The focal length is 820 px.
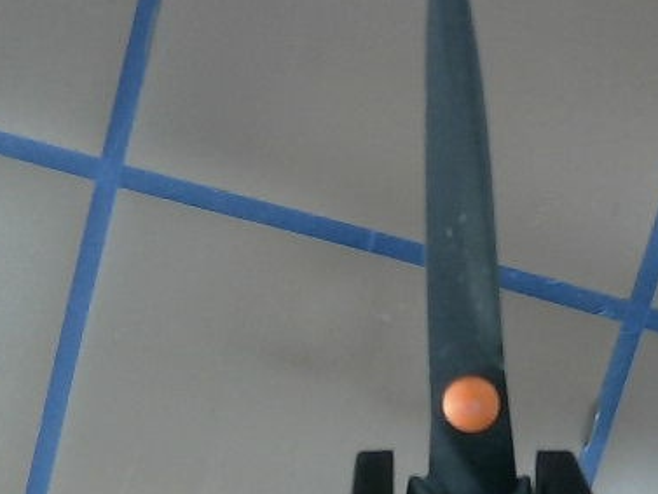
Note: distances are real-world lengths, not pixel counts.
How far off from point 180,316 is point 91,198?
6.4 centimetres

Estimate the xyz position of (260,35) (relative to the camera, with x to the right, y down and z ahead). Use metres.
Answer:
(-0.028, -0.088, 0.354)

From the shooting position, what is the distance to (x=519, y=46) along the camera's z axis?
13.53 inches

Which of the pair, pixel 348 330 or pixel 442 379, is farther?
pixel 348 330

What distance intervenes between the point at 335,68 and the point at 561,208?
11.3 cm

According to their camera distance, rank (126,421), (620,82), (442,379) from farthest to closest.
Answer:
1. (126,421)
2. (620,82)
3. (442,379)

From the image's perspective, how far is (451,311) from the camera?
149 mm

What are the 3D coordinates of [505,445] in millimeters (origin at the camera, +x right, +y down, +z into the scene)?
(32, 36, 145)

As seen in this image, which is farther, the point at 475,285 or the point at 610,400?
the point at 610,400

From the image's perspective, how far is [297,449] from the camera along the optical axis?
365 millimetres

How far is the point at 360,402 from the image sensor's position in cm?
36.1

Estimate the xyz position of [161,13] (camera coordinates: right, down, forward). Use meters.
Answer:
(-0.069, -0.098, 0.357)

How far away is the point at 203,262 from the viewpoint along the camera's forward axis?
36.4 cm

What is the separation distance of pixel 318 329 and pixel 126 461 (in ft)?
0.349

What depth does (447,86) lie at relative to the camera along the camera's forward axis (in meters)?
0.161

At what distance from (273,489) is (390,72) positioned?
19.1 cm

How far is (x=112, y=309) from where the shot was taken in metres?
0.369

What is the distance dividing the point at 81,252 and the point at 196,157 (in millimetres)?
66

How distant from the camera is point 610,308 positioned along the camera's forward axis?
1.137 ft

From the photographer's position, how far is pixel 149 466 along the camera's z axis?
14.67 inches

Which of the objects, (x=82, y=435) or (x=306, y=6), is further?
(x=82, y=435)

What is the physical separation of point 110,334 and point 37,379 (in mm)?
39

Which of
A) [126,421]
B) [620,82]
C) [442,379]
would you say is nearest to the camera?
[442,379]
